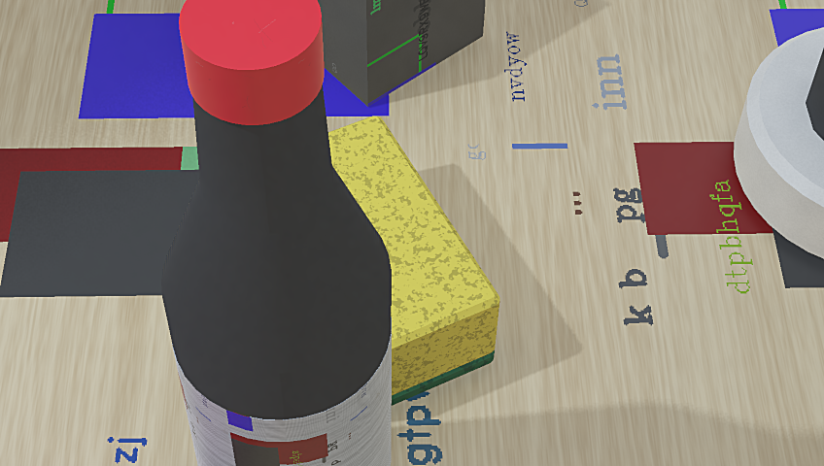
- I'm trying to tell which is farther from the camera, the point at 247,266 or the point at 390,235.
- The point at 390,235.
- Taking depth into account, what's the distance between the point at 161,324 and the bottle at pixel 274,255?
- 8.0 inches.
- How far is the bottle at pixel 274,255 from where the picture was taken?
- 13.6 inches.
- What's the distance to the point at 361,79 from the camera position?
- 23.4 inches.
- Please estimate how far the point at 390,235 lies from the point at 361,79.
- 4.0 inches.
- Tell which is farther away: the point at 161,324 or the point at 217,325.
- The point at 161,324.
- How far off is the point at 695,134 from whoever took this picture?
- 23.6 inches.
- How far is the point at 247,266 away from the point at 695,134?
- 11.7 inches.
